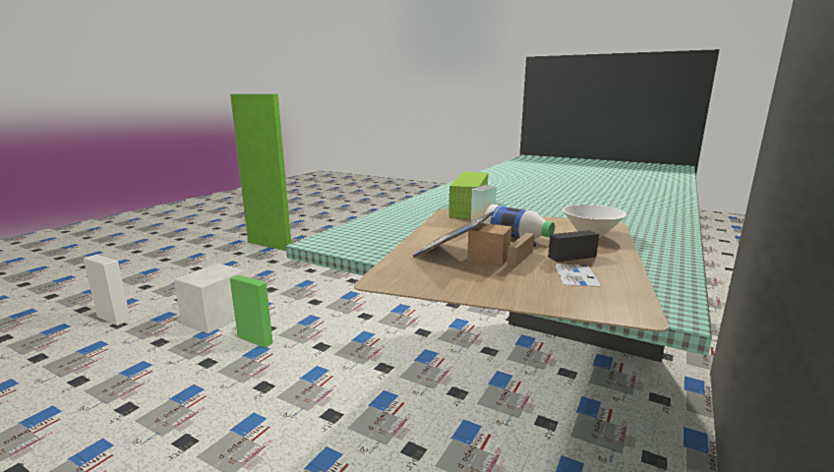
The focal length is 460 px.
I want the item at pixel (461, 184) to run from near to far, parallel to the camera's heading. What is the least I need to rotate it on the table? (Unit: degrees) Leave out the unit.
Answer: 15
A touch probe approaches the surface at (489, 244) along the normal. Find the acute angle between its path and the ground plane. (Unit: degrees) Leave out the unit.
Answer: 0
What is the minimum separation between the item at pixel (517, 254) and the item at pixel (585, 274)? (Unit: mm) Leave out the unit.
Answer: 51
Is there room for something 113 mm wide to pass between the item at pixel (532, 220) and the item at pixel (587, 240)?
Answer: No.
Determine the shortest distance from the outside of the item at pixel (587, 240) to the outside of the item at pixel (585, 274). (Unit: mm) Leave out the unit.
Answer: 9
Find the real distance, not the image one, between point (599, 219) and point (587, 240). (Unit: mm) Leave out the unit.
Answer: 93
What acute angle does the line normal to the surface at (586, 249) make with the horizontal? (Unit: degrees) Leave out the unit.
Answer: 0
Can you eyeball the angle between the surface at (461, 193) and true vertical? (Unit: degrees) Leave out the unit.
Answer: 0
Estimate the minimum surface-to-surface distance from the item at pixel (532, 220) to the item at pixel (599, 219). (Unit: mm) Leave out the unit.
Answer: 45
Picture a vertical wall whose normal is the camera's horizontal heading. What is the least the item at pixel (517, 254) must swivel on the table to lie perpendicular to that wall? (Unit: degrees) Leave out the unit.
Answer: 32
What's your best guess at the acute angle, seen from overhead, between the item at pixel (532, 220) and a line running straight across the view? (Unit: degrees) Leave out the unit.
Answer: 40
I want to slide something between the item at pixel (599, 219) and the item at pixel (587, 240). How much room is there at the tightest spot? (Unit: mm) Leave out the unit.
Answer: 55
